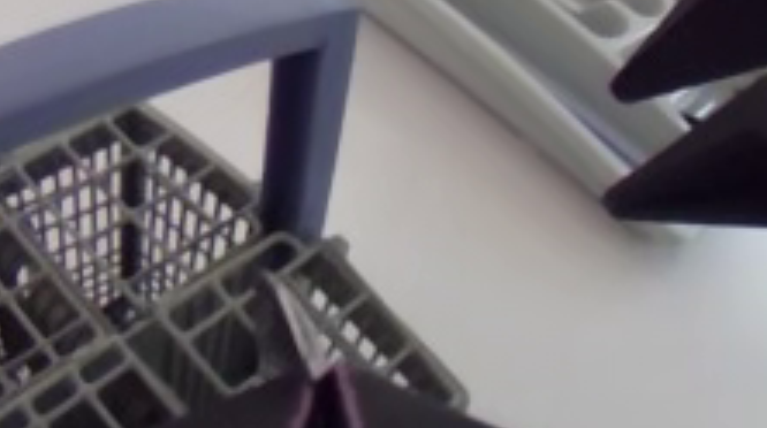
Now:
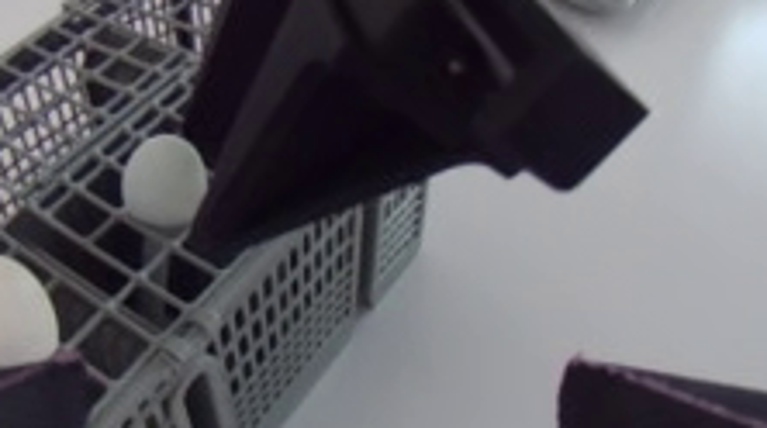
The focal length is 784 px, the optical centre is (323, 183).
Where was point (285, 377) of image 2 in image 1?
out of view
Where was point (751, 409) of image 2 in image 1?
on the gripper
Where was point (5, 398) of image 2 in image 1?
on the gripper
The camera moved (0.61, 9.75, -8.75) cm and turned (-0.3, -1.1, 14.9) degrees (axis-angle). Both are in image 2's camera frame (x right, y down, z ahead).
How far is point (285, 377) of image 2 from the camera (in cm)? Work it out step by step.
Same point in image 1: out of view, so can't triangulate
Depth by eye ≈ 28.4 cm
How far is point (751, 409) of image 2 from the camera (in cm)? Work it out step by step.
Same point in image 1: it moves with the camera, so can't triangulate
Depth by eye ≈ 6.6 cm
